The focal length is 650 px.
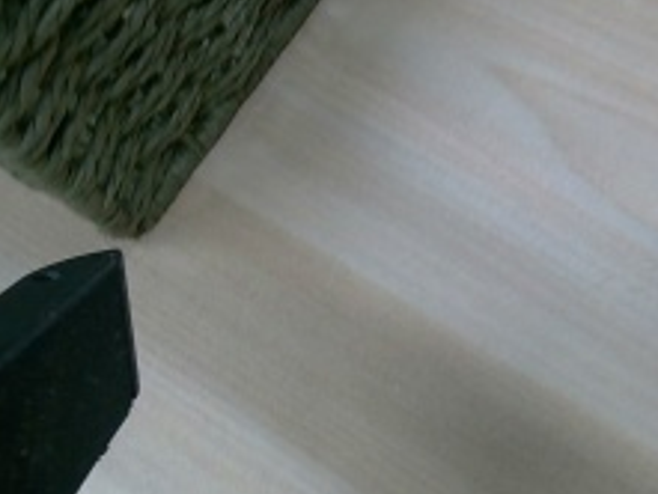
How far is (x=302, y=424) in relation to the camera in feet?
0.51

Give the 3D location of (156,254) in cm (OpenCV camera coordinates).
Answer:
(-4.5, 0.2, 17.5)

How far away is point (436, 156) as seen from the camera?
17.0 centimetres

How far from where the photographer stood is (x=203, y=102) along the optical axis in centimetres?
16.6

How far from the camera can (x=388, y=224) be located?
0.546ft

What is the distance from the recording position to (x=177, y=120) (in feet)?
0.53

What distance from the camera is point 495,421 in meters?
0.15

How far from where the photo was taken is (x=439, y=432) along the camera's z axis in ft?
0.49

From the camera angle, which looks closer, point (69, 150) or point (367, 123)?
point (69, 150)

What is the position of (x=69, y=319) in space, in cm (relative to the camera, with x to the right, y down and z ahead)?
(-2.9, 0.8, 7.7)

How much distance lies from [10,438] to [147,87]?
0.10m

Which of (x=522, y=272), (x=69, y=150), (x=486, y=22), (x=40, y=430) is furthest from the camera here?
(x=486, y=22)

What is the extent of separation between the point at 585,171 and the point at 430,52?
0.05m

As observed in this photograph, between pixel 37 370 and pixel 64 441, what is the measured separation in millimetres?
11

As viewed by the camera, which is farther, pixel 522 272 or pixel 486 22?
pixel 486 22

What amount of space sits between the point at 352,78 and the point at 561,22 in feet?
0.20

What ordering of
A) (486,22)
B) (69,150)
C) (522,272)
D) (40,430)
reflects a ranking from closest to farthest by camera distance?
(40,430) → (69,150) → (522,272) → (486,22)

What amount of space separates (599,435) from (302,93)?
0.12 metres

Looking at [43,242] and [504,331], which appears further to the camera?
[43,242]

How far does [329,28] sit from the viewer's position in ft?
0.61

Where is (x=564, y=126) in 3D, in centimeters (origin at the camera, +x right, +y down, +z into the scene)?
(6.3, -3.2, 16.7)

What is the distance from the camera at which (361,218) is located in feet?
0.55
